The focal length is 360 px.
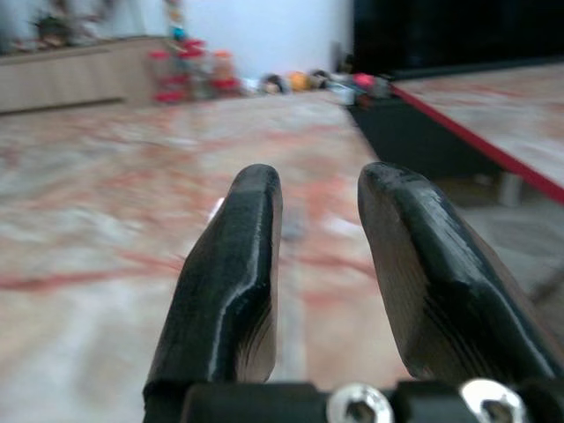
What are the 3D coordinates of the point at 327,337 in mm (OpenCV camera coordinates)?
(26, 75, 208)

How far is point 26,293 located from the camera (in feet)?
0.91

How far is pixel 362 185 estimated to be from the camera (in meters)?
0.10

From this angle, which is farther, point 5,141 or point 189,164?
point 5,141

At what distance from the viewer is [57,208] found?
1.381 ft

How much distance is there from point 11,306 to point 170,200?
0.586 ft

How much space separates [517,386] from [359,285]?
0.19m

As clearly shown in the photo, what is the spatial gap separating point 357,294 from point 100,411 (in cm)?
16.0

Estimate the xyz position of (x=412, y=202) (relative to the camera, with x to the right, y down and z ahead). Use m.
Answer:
(0.025, -0.001, 0.068)

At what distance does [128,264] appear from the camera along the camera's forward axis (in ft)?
0.98

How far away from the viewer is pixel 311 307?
23.1 centimetres

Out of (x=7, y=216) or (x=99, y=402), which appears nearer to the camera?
(x=99, y=402)

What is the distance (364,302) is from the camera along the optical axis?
0.753 feet

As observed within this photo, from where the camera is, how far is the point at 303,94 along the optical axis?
0.90m

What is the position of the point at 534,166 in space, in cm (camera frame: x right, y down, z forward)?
(28.1, -4.6, 39.5)

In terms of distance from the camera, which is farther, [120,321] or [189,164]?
[189,164]

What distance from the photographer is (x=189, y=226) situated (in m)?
0.35

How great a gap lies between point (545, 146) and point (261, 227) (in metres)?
0.48

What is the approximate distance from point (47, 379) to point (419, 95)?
805 millimetres

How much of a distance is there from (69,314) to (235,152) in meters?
0.34

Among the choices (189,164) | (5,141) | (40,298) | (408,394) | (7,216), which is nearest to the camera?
(408,394)

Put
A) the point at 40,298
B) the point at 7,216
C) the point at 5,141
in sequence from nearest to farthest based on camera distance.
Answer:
the point at 40,298
the point at 7,216
the point at 5,141

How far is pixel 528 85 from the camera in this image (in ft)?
2.43
